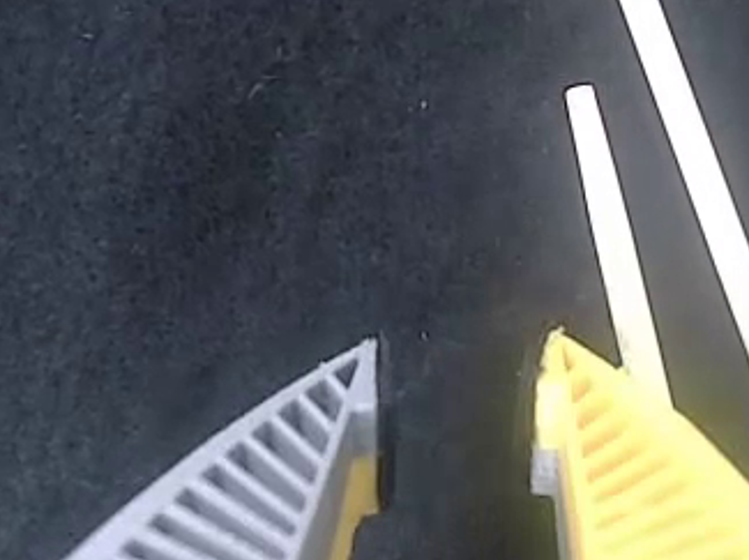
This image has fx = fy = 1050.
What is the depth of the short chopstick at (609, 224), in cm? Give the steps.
Real span ≈ 4.6 cm
Opposite edges: (576, 85), (646, 379)
Span in the image = √((646 − 576)² + (379 − 85)²) = 302 px
Distance = focal length × real span ÷ span in the image = 1050 × 4.6 ÷ 302 = 16.0 cm
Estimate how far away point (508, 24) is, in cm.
16.5
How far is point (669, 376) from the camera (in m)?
0.15
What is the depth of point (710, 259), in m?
0.16
